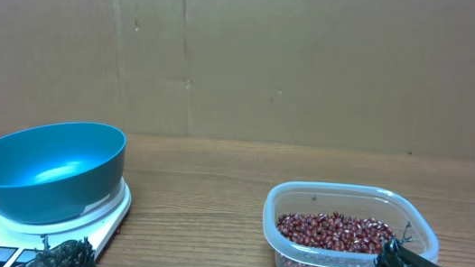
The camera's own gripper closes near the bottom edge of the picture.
### Is the gripper more to the left than the blue bowl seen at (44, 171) is? Answer yes or no.
No.

### Is the gripper more to the left than the white scale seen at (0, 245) is? Answer yes or no.
No.

### How far in the gripper's pointing direction does the white scale lie beyond the fingertips? Reply in plain English.
0.166 meters along the approach axis.

### How far forward of the tool tip is the blue bowl, along the tool axis? Reply in plain English.
About 0.278 meters.

